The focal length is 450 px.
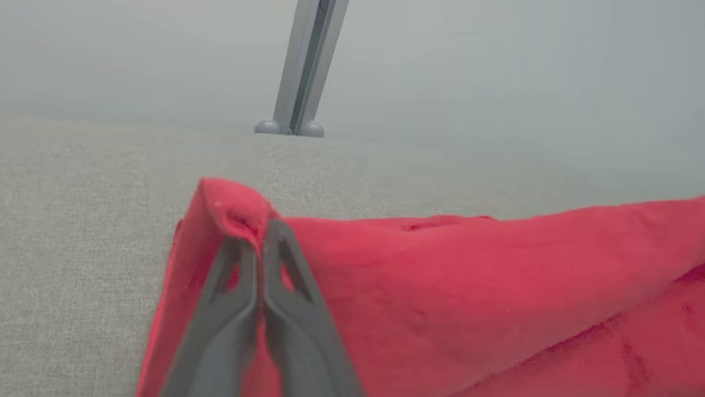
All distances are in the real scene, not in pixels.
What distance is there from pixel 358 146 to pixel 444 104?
38.7 cm

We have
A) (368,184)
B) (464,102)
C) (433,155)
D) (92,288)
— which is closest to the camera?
(92,288)

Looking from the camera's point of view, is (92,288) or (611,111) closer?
(92,288)

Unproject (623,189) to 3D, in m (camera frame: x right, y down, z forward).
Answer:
(0.295, -0.010, 0.548)

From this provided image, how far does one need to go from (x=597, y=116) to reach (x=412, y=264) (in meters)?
0.849

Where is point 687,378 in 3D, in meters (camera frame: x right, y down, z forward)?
(0.150, 0.081, 0.225)

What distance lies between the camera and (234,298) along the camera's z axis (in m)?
0.078

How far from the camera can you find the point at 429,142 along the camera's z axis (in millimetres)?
816

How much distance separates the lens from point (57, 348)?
17.6 cm

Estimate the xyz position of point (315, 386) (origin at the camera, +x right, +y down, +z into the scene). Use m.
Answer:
(-0.005, 0.027, 0.065)

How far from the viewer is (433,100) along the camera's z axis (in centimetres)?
76.6

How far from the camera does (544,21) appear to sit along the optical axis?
0.736 m

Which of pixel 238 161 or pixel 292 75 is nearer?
pixel 238 161

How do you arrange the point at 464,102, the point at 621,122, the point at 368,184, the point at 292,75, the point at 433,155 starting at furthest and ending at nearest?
the point at 621,122 → the point at 464,102 → the point at 292,75 → the point at 433,155 → the point at 368,184

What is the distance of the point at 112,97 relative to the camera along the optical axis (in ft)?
1.940

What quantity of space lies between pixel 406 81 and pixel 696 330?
1.827ft

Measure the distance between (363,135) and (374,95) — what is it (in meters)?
0.072

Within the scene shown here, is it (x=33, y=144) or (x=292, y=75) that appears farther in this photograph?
(x=292, y=75)

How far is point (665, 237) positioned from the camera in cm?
20.0

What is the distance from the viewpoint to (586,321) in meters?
0.186

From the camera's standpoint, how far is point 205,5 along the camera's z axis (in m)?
0.565

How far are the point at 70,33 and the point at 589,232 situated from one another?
60.7cm

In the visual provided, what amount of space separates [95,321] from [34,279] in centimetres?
4.2
